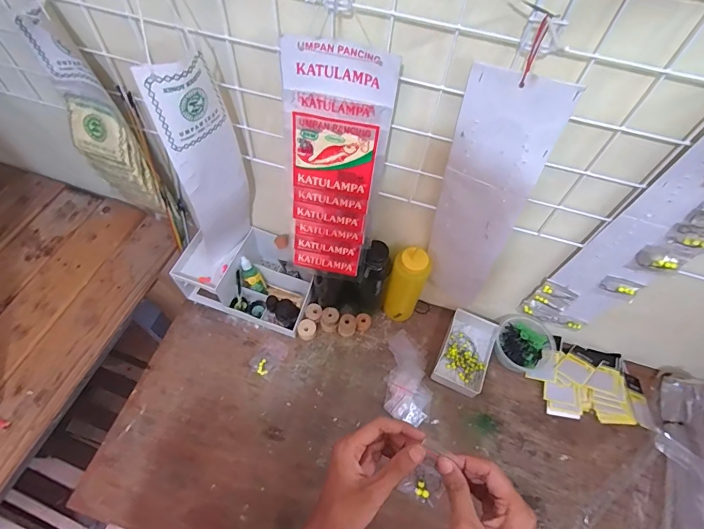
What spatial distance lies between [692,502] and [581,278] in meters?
0.393

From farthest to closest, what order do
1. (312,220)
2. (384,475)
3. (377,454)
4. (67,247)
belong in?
(67,247) > (312,220) > (377,454) > (384,475)

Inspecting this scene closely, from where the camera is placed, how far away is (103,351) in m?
0.647

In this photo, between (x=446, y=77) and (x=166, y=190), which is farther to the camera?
(x=166, y=190)

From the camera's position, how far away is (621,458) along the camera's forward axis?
0.653 metres

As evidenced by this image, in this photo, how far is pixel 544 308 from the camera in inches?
24.84

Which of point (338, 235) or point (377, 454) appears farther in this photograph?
point (338, 235)

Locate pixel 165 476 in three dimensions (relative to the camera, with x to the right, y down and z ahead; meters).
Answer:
(-0.285, 0.324, 0.610)

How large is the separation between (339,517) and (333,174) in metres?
0.362

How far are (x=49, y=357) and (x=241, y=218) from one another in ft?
1.189

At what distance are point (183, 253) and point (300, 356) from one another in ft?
0.914

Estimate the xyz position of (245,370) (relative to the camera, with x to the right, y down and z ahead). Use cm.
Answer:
(-18.7, 18.7, 70.0)

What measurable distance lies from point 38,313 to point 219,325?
0.281 meters

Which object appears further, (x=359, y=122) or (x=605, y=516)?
(x=605, y=516)

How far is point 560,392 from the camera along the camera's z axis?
68.2 centimetres

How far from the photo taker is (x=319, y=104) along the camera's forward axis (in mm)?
433

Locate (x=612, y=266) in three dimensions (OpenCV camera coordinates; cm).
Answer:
(33.9, 0.2, 51.7)

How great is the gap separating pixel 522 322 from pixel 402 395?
25.5 cm

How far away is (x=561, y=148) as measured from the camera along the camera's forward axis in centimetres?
42.1

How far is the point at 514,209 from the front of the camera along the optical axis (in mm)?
467

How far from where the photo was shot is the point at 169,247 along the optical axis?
0.727 metres

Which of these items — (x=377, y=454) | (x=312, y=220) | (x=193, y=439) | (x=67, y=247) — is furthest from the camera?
(x=67, y=247)

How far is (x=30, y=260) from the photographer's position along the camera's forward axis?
0.698m
